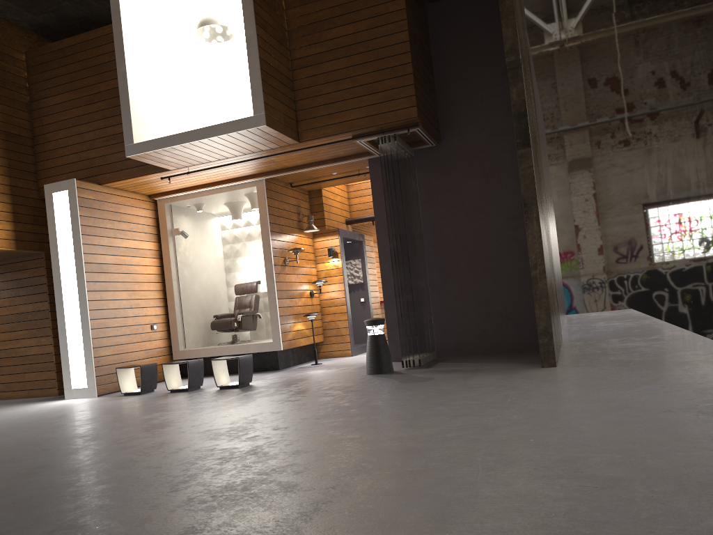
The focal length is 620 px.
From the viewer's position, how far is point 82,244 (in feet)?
28.4

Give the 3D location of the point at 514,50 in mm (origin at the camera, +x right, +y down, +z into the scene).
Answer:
(1635, -2557, 6365)

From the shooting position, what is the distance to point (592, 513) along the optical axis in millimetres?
2213

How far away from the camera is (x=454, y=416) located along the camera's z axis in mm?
4321

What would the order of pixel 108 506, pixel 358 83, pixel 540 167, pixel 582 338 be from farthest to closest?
pixel 582 338 > pixel 540 167 > pixel 358 83 > pixel 108 506

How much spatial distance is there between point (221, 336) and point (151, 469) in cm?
782

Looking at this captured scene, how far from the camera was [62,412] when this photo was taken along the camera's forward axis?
7.18 meters

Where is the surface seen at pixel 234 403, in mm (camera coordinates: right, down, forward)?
(-1244, 1078, 6316)

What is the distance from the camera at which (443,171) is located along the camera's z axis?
883 cm

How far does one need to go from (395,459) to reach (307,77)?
19.8 ft

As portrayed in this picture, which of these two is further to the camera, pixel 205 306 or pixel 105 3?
pixel 205 306

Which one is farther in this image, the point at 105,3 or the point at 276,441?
the point at 105,3

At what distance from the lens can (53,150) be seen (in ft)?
30.8

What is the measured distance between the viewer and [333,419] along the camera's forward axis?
4.74 m

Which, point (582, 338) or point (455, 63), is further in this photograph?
point (582, 338)

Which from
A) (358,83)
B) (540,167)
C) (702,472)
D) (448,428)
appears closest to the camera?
(702,472)

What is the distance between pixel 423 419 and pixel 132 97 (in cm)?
592

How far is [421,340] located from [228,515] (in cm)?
552

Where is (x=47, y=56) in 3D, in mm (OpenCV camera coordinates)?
(-4710, -3693, 9405)

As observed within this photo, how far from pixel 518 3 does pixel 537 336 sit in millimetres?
4224

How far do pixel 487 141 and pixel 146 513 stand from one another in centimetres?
718

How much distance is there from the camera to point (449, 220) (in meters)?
8.82

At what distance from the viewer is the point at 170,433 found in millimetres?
4909
